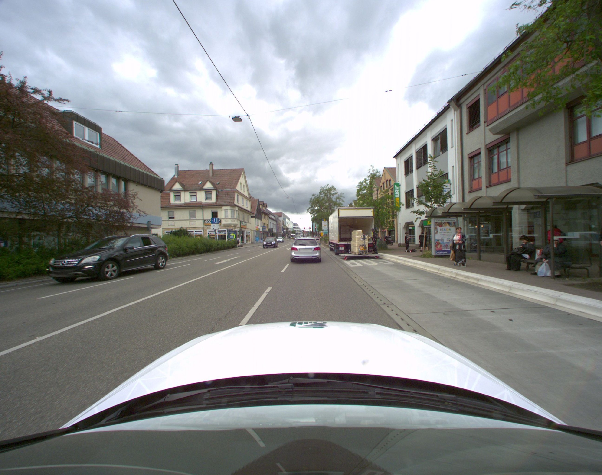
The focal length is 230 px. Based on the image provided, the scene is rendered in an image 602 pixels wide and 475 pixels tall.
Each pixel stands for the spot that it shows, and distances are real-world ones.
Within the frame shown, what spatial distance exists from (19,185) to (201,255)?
38.8 feet

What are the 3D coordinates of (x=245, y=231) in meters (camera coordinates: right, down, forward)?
(-12.48, -0.89, 47.33)

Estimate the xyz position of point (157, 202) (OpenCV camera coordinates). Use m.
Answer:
(-16.05, -3.64, 24.42)

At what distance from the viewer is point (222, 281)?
7.57m

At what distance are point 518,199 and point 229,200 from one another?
1514 inches

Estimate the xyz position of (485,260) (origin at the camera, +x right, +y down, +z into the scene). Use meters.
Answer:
(8.53, 1.14, 10.63)

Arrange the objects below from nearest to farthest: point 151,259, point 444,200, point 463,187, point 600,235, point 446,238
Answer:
1. point 600,235
2. point 151,259
3. point 446,238
4. point 463,187
5. point 444,200

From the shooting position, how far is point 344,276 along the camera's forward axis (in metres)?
8.49

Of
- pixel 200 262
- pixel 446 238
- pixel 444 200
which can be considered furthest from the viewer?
pixel 444 200

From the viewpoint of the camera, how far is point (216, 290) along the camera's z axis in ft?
21.0

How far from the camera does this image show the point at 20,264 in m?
9.31

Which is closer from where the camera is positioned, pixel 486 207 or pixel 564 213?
pixel 486 207

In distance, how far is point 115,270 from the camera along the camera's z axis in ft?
29.2

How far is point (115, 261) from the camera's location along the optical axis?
890cm

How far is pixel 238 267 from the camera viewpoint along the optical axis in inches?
429

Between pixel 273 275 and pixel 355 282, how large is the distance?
3.31 m

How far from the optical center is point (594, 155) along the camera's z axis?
26.8ft

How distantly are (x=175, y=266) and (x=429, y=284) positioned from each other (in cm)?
1252

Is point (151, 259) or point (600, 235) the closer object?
point (600, 235)

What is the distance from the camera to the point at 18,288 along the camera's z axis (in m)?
7.80

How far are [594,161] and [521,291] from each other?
743 cm

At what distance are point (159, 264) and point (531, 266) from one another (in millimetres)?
15094

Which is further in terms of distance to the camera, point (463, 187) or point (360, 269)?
point (463, 187)
